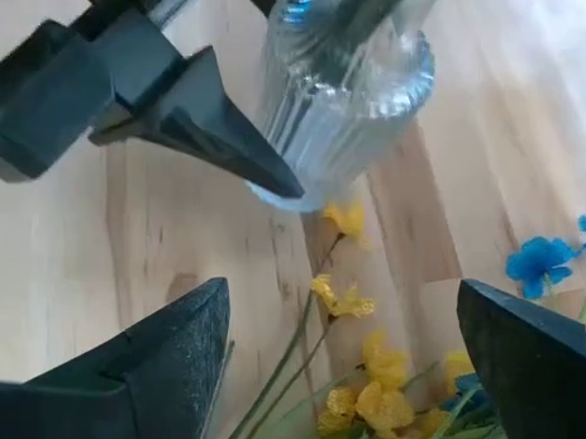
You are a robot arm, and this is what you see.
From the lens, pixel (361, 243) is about 229 millimeters away.
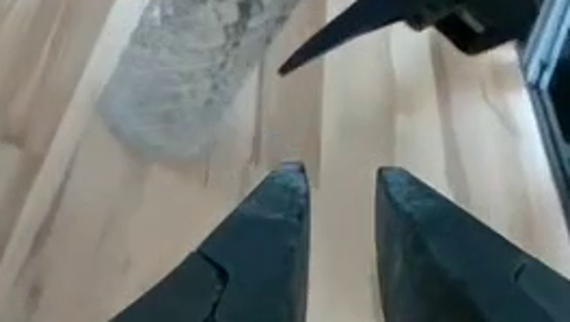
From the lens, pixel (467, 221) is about 86 millimeters away.
